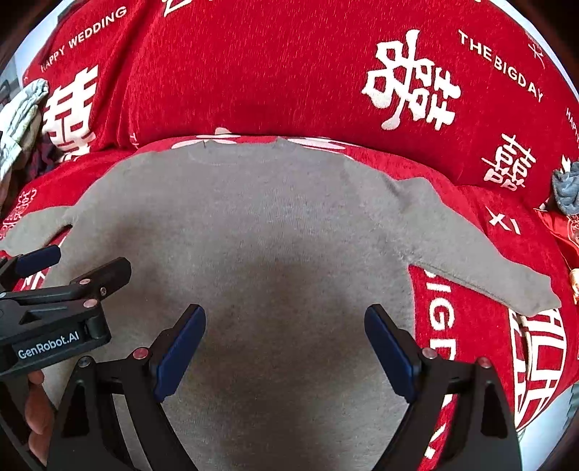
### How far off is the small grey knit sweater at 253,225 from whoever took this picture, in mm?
about 210 millimeters

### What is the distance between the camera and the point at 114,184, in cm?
about 25.8 centimeters

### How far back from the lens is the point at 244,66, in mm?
about 266 millimeters

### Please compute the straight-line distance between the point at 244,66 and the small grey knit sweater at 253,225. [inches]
about 10.8 inches

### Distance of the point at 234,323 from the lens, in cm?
about 15.2 centimeters

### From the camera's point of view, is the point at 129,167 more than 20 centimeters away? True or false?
true

